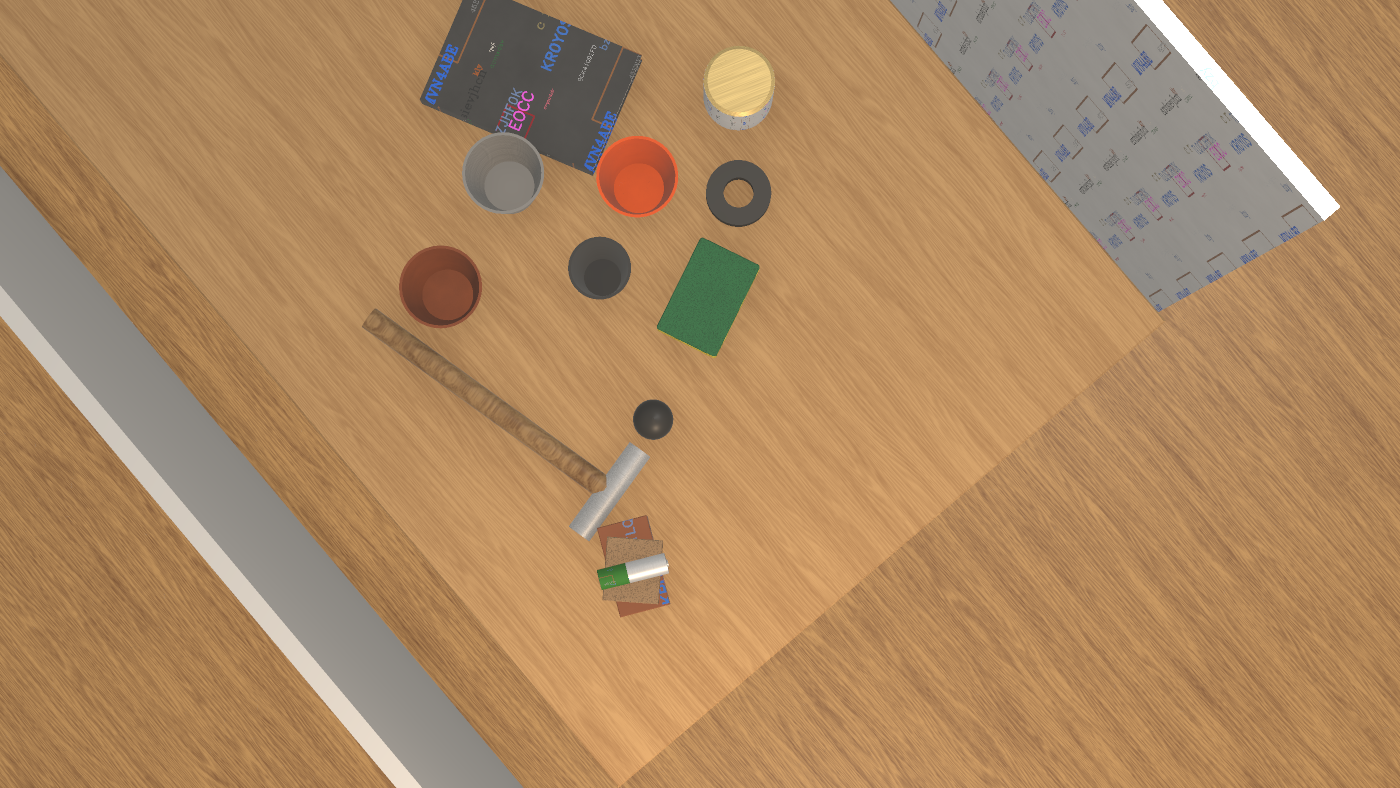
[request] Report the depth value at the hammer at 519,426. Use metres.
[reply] 3.32 m
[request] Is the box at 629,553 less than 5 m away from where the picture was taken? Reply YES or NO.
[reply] YES
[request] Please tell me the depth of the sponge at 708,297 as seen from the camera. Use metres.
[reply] 3.33 m
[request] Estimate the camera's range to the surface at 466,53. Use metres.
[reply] 3.34 m
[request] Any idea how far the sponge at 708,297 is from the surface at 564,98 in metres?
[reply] 0.26 m
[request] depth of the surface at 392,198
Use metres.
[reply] 3.36 m
